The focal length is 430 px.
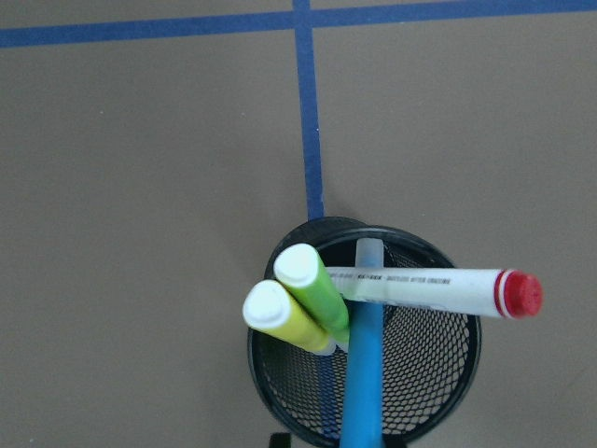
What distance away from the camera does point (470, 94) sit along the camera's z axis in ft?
0.834

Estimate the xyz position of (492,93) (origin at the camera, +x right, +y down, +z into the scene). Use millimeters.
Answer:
(115, -76, 255)

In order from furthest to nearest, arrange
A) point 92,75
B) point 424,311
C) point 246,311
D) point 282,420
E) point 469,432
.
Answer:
point 469,432 > point 92,75 > point 424,311 > point 282,420 > point 246,311

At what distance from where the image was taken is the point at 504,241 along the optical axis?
0.263 m

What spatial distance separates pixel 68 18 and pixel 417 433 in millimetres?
273

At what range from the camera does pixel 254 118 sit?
0.249 m

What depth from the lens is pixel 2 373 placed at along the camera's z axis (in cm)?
25.5

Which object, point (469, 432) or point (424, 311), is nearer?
point (424, 311)

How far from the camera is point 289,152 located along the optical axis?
0.826 feet

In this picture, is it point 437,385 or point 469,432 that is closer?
point 437,385

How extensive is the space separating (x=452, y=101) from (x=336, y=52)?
0.244 feet

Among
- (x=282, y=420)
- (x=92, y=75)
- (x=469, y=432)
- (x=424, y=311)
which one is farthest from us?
(x=469, y=432)

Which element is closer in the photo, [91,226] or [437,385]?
[437,385]

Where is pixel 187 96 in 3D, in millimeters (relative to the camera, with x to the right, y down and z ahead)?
(-63, -72, 246)

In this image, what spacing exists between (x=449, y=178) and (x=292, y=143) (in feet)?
0.316

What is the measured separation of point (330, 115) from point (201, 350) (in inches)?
6.31

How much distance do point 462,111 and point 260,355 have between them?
0.184m

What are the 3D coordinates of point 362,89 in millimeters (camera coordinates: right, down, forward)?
(37, -78, 251)

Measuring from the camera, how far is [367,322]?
0.188 meters

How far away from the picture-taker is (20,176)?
245mm

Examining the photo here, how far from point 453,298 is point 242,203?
0.464ft

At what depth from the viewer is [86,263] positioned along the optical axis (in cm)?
25.2

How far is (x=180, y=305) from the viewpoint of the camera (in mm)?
257
